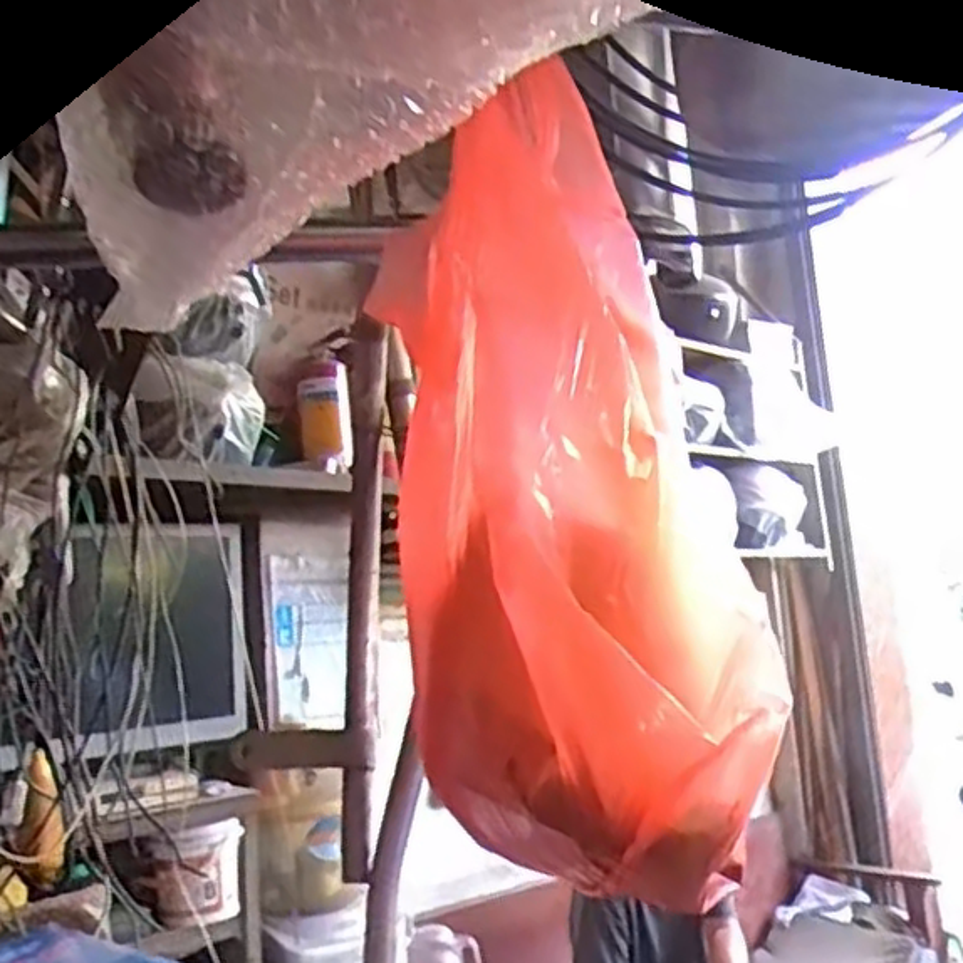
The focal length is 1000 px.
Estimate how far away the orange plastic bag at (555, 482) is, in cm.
33.6
